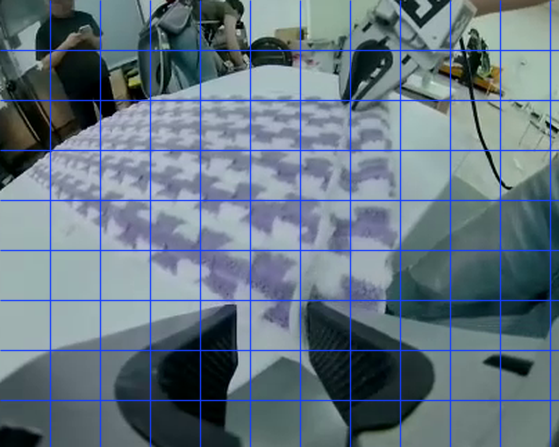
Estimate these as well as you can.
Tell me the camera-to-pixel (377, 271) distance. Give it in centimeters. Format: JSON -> {"result_cm": 13.5}
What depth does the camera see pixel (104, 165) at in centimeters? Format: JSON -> {"result_cm": 24.1}
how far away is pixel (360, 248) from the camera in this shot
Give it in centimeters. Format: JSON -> {"result_cm": 14.1}
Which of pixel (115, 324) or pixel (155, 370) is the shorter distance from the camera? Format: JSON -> {"result": "pixel (155, 370)"}
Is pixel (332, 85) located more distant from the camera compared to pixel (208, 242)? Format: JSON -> {"result": true}
